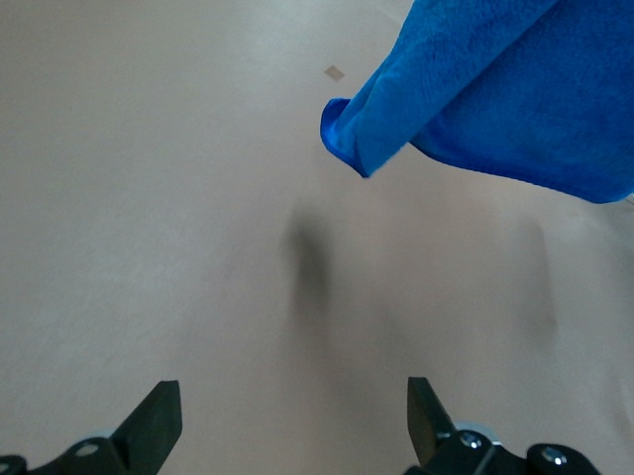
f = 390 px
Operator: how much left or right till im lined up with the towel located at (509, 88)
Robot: right by 0.128 m
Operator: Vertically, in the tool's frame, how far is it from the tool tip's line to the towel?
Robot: up by 0.151 m
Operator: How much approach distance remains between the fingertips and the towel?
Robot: about 0.086 m
